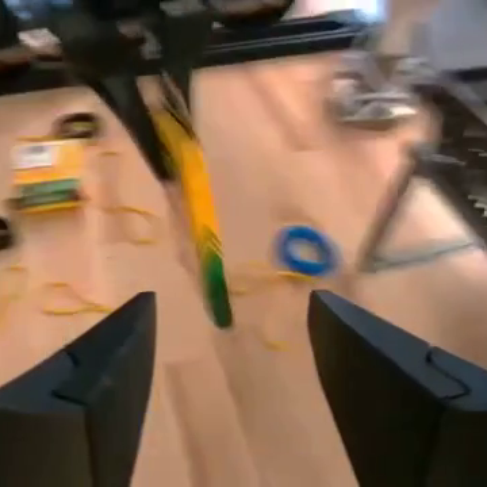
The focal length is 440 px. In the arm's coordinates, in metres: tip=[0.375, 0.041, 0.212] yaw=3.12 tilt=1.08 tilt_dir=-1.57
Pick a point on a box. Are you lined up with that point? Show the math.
Box: pixel (196, 215)
Going straight down, the gripper lands: below the image
Offset right in the image ≈ -0.015 m
Offset up in the image ≈ 0.082 m
Image right, in the arm's axes = (cos(yaw), sin(yaw)) = (cos(3.12), sin(3.12)) = (-1.000, 0.022)
Image up, in the arm's axes = (-sin(yaw), cos(yaw)) = (-0.022, -1.000)
Move = offset right × image right + offset up × image up = -0.015 × (-1.000, 0.022) + 0.082 × (-0.022, -1.000) = (0.013, -0.082) m
New position = tip + move = (0.375, 0.041) + (0.013, -0.082) = (0.388, -0.041) m
Distance to move = √(0.013² + (-0.082)²) = 0.083 m
Lined up (within 0.02 m)? 0.083 ≥ 0.02, so no
